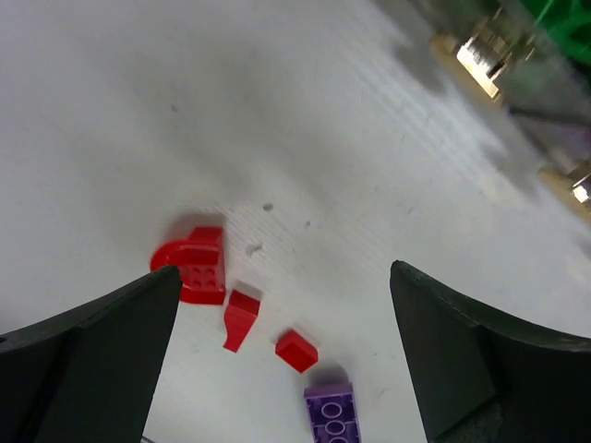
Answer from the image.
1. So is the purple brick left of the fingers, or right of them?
Right.
